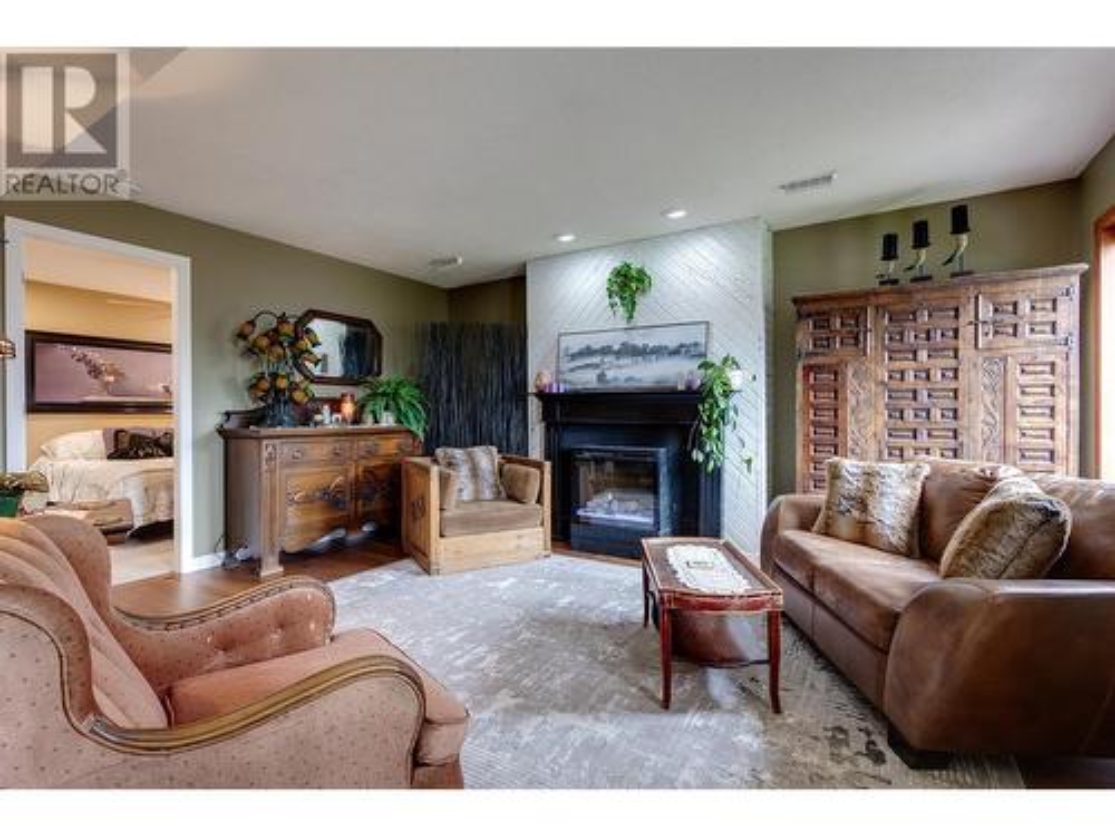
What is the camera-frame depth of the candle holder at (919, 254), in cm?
329.7
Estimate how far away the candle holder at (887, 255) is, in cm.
343.2
